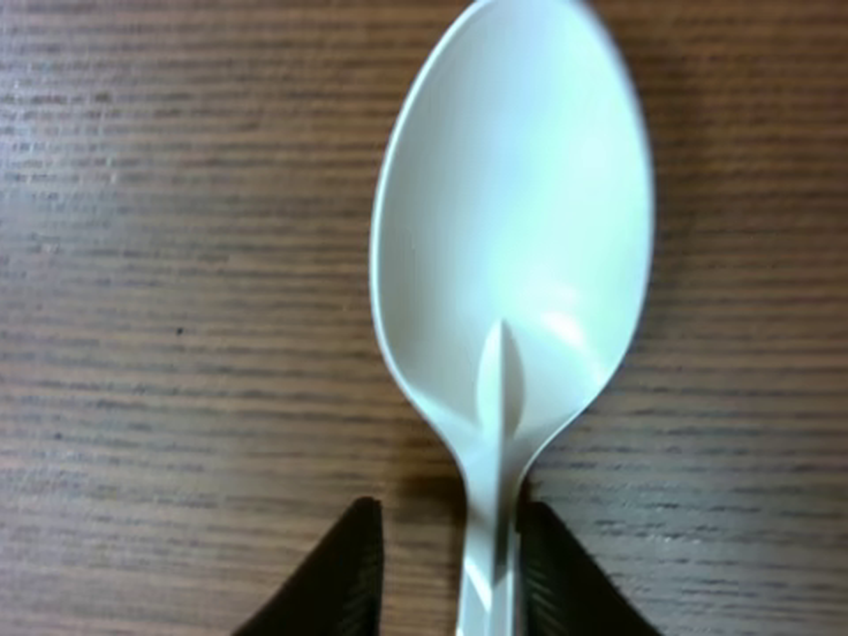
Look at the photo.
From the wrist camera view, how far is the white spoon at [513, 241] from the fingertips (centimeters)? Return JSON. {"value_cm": 4.8}
